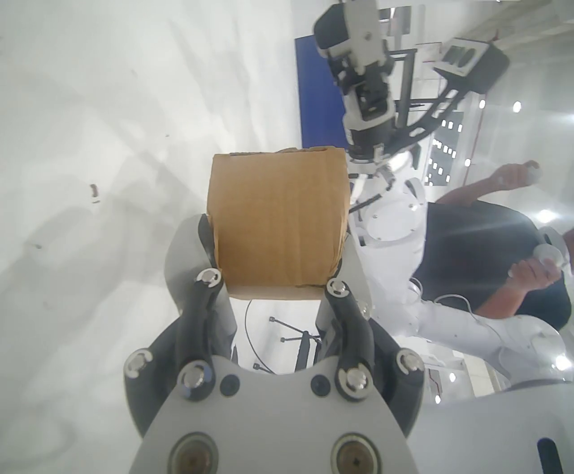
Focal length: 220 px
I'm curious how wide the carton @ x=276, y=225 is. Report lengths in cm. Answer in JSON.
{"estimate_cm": 7.4}
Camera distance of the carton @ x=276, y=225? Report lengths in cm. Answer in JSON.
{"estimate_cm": 11.3}
